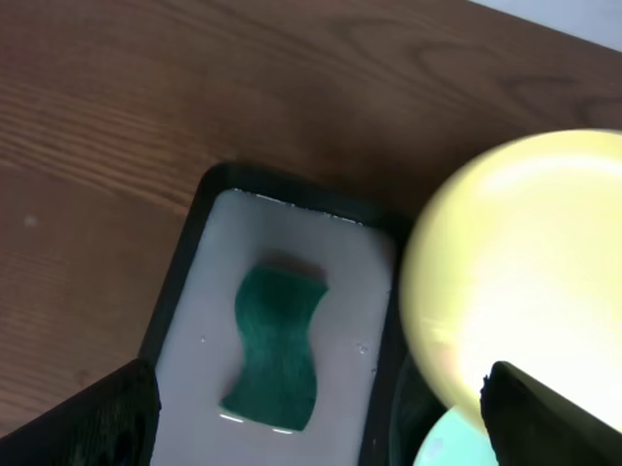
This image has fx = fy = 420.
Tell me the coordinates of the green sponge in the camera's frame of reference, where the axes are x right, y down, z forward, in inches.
-1.4, 4.8, 12.0
